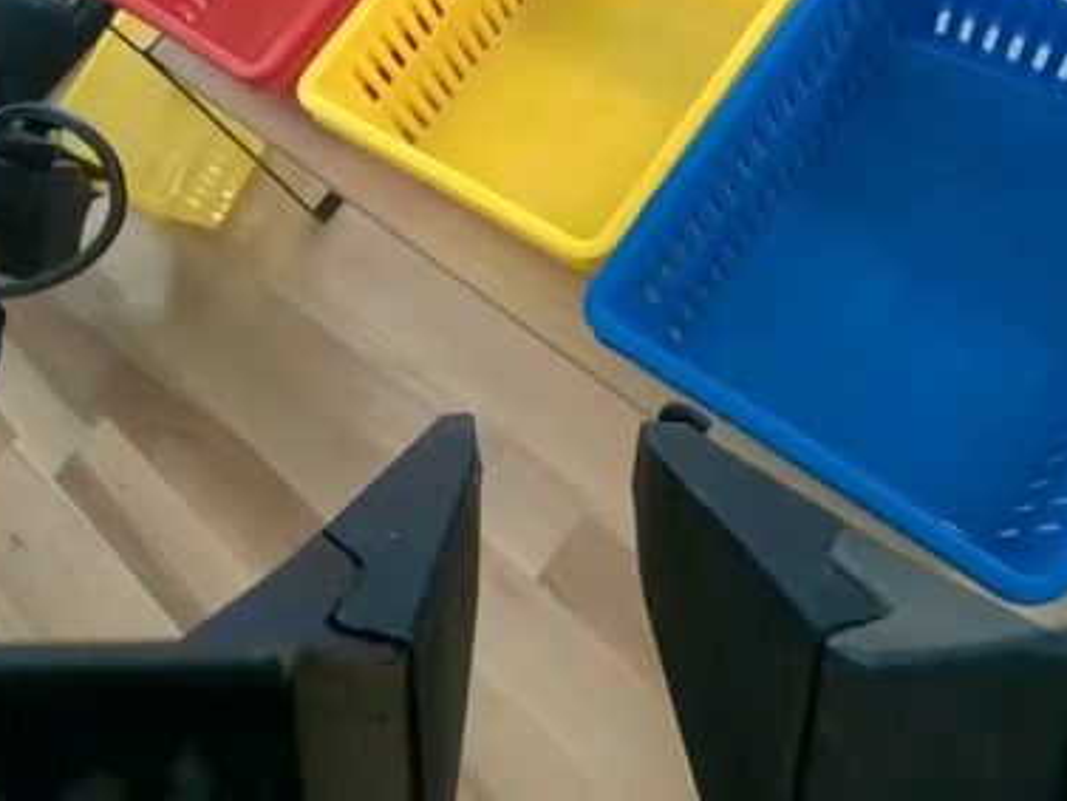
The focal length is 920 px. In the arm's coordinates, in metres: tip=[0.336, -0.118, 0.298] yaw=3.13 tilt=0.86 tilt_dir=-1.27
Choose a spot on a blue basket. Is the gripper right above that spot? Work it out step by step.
Blue basket: at (941, 264)
Going straight down, the gripper lands at: (753, 653)
Offset right in the picture ≈ 0.072 m
Offset up in the picture ≈ 0.087 m
Picture right, in the arm's axes = (cos(yaw), sin(yaw)) = (cos(3.13), sin(3.13)) = (-1.000, 0.012)
Picture up, in the arm's axes = (-sin(yaw), cos(yaw)) = (-0.012, -1.000)
Move = offset right × picture right + offset up × picture up = 0.072 × (-1.000, 0.012) + 0.087 × (-0.012, -1.000) = (-0.073, -0.086) m
Goal = tip + move = (0.336, -0.118) + (-0.073, -0.086) = (0.263, -0.204) m
Length of the move = √((-0.073)² + (-0.086)²) = 0.113 m
Lined up (within 0.02 m)? 0.113 ≥ 0.02, so no
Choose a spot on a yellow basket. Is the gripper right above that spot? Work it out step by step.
Yellow basket: at (544, 46)
Going straight down, the gripper lands at: (753, 653)
Offset right in the picture ≈ -0.033 m
Offset up in the picture ≈ 0.183 m
Picture right, in the arm's axes = (cos(yaw), sin(yaw)) = (cos(3.13), sin(3.13)) = (-1.000, 0.012)
Picture up, in the arm's axes = (-sin(yaw), cos(yaw)) = (-0.012, -1.000)
Move = offset right × picture right + offset up × picture up = -0.033 × (-1.000, 0.012) + 0.183 × (-0.012, -1.000) = (0.031, -0.183) m
Goal = tip + move = (0.336, -0.118) + (0.031, -0.183) = (0.367, -0.301) m
Length of the move = √(0.031² + (-0.183)²) = 0.186 m
Lined up (within 0.02 m)? 0.186 ≥ 0.02, so no
